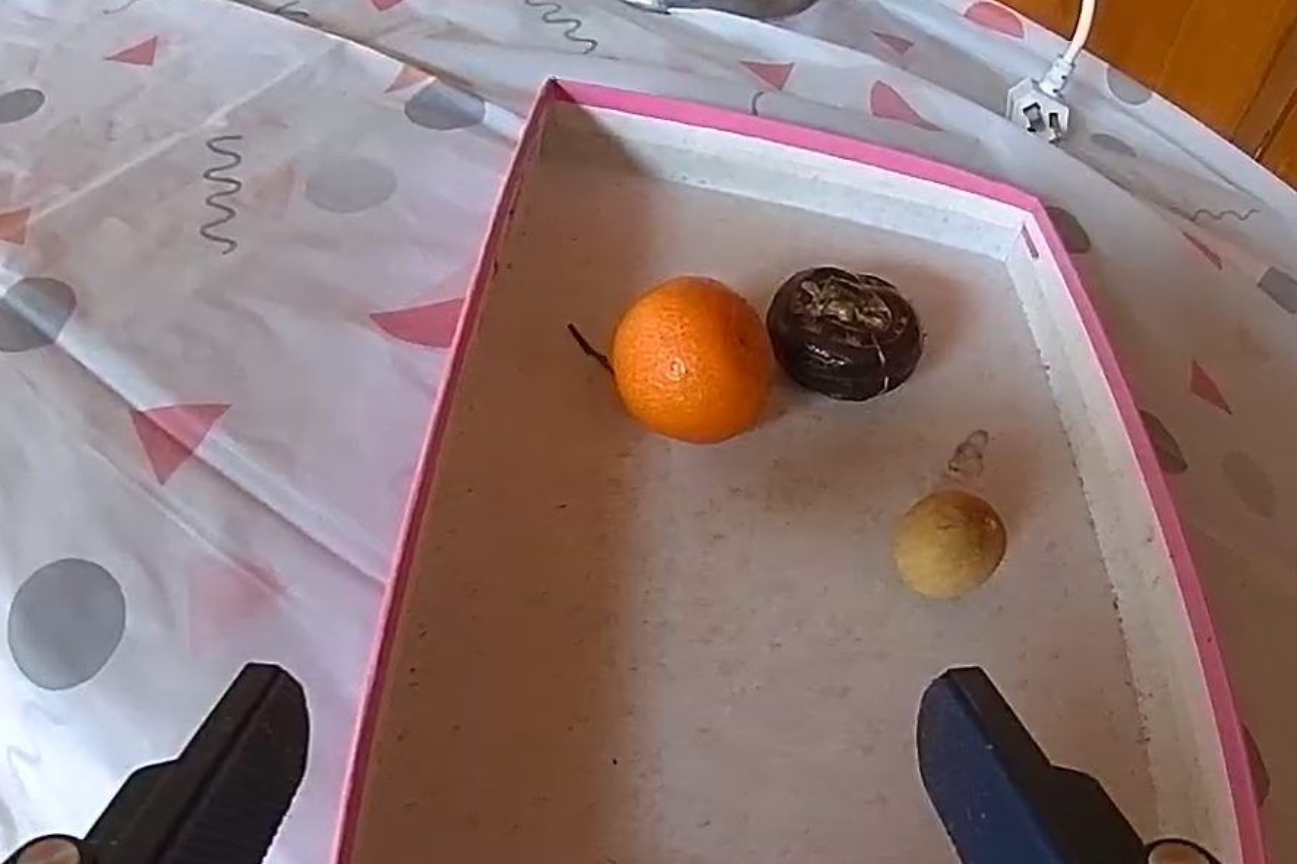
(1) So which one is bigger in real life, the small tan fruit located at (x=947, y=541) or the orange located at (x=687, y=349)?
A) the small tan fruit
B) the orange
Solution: B
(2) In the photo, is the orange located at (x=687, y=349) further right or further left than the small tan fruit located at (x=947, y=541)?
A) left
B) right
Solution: A
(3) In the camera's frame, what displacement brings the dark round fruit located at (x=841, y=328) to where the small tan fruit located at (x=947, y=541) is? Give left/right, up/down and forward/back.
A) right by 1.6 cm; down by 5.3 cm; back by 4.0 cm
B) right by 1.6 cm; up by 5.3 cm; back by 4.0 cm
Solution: A
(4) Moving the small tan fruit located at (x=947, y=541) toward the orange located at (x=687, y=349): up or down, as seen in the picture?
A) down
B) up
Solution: B
